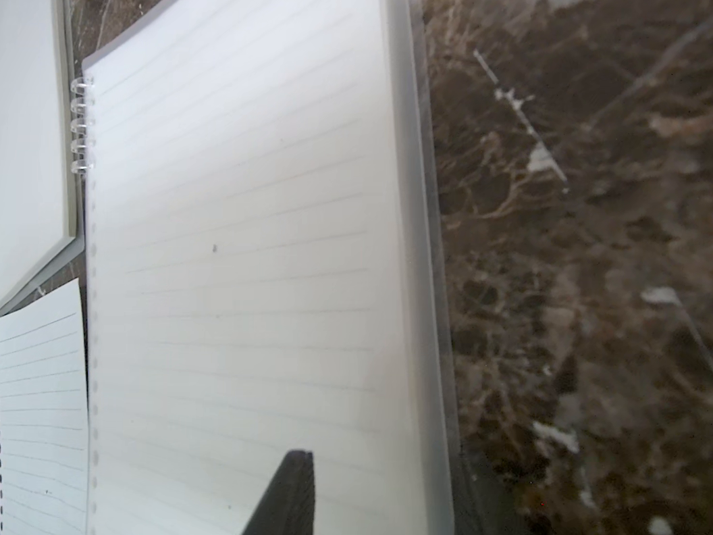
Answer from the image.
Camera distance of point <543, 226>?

Depth: 8.9 cm.

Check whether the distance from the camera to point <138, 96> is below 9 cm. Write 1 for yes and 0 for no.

0

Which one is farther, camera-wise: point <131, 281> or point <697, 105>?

That would be point <131, 281>.

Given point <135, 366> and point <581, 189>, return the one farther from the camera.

I think point <135, 366>.

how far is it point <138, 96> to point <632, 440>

21.1 cm or so.

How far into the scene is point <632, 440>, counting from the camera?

Approximately 8.0 cm.

